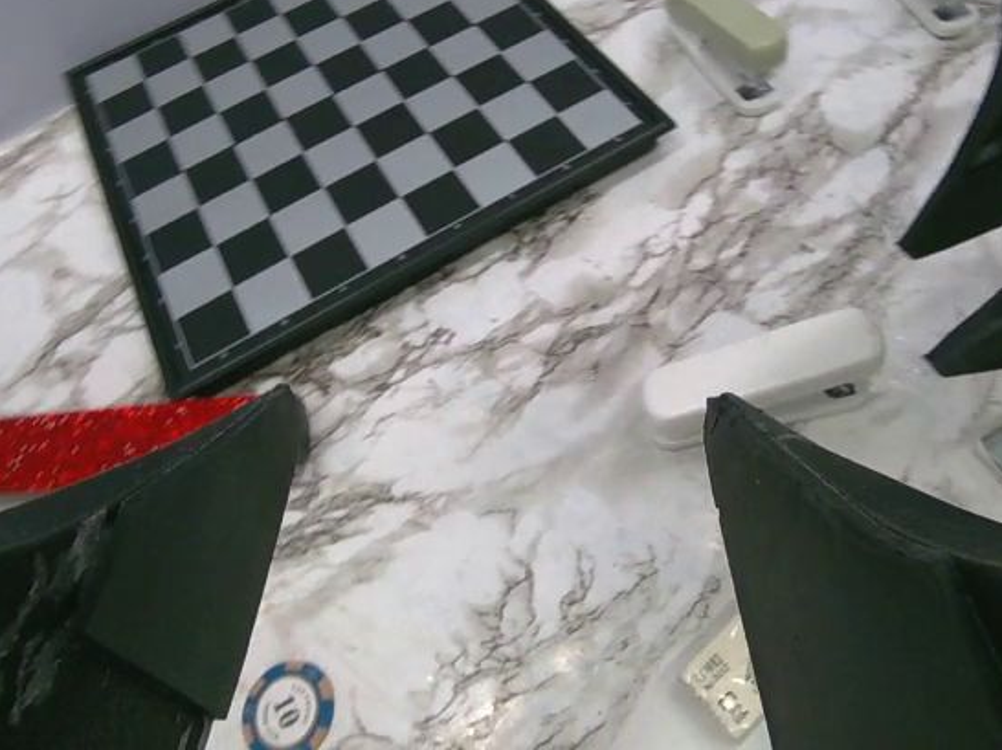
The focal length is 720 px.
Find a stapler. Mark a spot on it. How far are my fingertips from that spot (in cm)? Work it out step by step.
Where the fingertips would meet: pixel (499, 409), depth ≈ 14.9 cm
Stapler: pixel (734, 43), depth ≈ 40.9 cm
Forward = object depth − fingertip depth = 40.9 − 14.9 = 26.0 cm
Right of the fingertips ≈ 12.4 cm
Down from the fingertips ≈ -17.6 cm
Distance = √(forward² + right² + down²) = √(26.0² + 12.4² + (-17.6)²) = 33.8 cm
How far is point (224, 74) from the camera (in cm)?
49.7
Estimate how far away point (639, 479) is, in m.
0.34
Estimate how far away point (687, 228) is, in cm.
40.4
